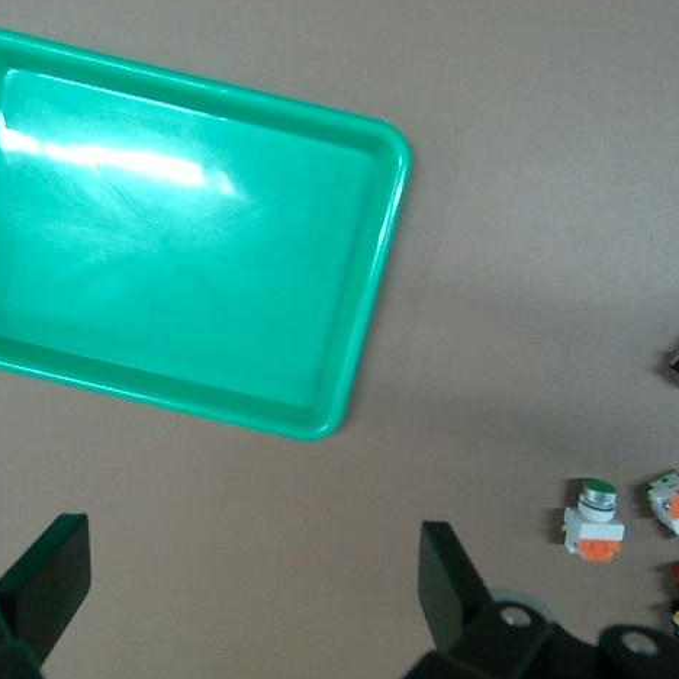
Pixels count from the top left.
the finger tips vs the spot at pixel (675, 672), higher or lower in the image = Higher.
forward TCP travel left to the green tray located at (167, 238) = 298 millimeters.
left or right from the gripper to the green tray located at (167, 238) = Left.
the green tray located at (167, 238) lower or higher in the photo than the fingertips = Higher.
